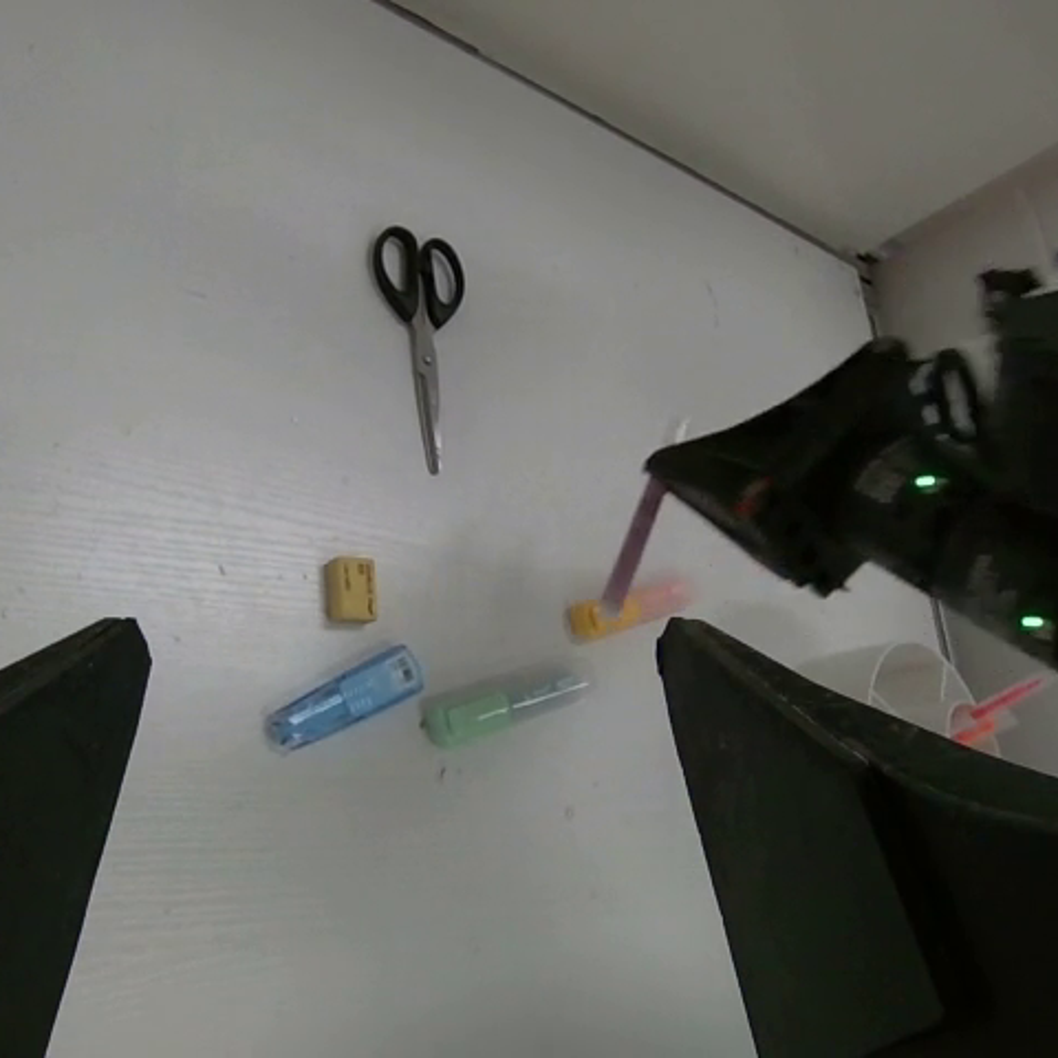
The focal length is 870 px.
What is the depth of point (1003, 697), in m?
0.529
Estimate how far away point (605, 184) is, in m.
0.681
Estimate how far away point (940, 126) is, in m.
0.746
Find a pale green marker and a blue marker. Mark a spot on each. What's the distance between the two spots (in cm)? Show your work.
Pale green marker: pixel (466, 715), depth ≈ 45.0 cm
Blue marker: pixel (382, 682), depth ≈ 42.8 cm
Difference across the image ≈ 4.7 cm
Depth difference = 45.0 - 42.8 = 2.2 cm
Straight-line distance = sqrt(difference across the image^2 + depth difference^2) = sqrt(4.7^2 + 2.2^2) = 5.2 cm
